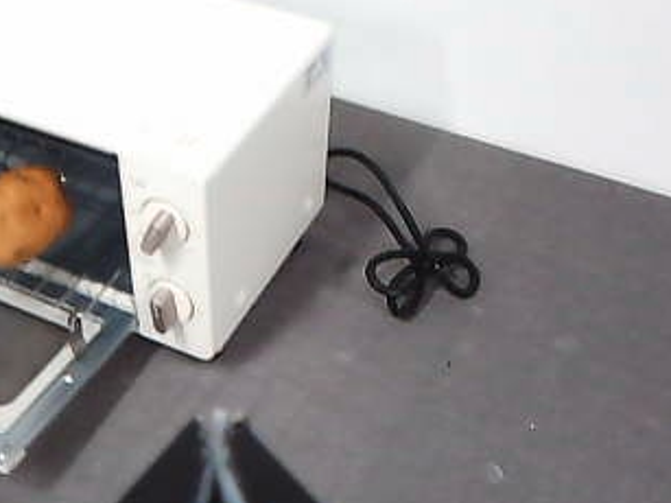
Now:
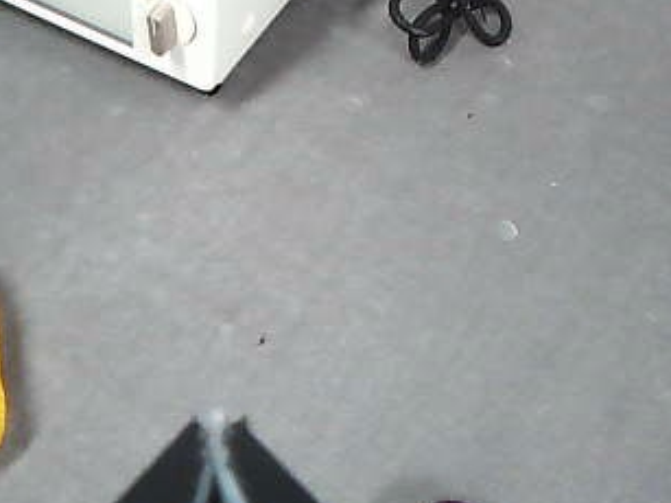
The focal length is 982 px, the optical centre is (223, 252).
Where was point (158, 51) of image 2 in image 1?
[161, 329]
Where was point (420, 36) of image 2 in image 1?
[397, 296]
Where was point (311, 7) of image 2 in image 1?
[297, 273]
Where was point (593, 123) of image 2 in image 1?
[562, 365]
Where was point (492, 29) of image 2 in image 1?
[462, 283]
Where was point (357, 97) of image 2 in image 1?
[345, 353]
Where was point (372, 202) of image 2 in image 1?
[365, 453]
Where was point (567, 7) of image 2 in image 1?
[528, 257]
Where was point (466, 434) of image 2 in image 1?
out of view
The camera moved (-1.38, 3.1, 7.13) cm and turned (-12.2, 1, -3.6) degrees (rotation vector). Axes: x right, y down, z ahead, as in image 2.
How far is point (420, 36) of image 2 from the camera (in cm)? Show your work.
Match in image 1: (397, 296)
Lens distortion: small
With the camera's turn undone = (397, 296) rotated by (12.2, -1, 3.6) degrees = (385, 96)
Disparity in y = 96 - 36 = 60 px
Pixels from centre = 96 - 252 = -156 px
Depth = (focal length * move down - pixels from centre * move ahead) / disparity = (982 * 3.1 - (-156) * 7.13) / 60 = (3044.2 - (-1112.28)) / 60 = 4156.48 / 60 = 69.3 cm
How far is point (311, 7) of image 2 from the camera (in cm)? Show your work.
Match in image 1: (297, 273)
Lens distortion: small
With the camera's turn undone = (297, 273) rotated by (12.2, -1, 3.6) degrees = (286, 66)
Disparity in y = 66 - 7 = 59 px
Pixels from centre = 66 - 252 = -186 px
Depth = (focal length * move down - pixels from centre * move ahead) / disparity = (982 * 3.1 - (-186) * 7.13) / 59 = (3044.2 - (-1326.18)) / 59 = 4370.38 / 59 = 74.1 cm
